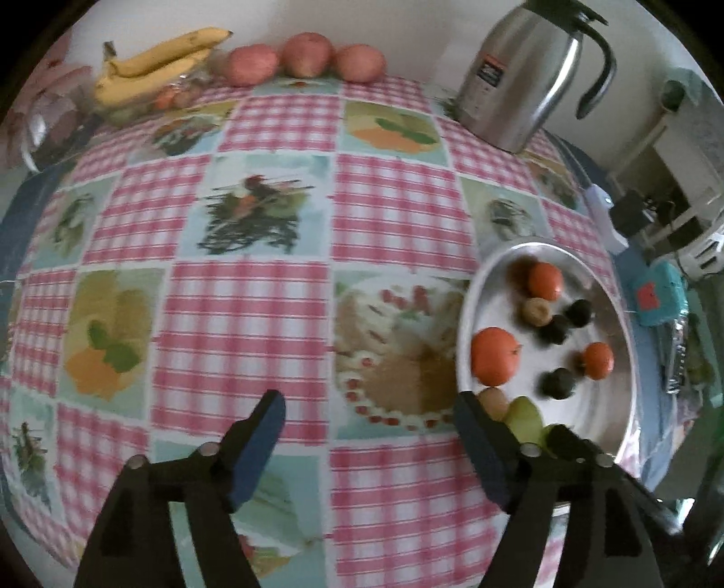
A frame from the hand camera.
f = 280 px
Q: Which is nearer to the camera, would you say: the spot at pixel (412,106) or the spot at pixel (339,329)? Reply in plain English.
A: It's the spot at pixel (339,329).
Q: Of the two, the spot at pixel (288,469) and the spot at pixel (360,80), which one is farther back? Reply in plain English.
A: I think the spot at pixel (360,80).
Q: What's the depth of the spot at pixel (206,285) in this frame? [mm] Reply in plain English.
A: Estimated at 173 millimeters.
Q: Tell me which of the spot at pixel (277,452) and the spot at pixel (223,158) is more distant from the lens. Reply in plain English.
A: The spot at pixel (223,158) is the more distant one.
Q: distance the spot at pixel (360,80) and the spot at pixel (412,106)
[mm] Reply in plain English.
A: Straight line: 87 millimeters.
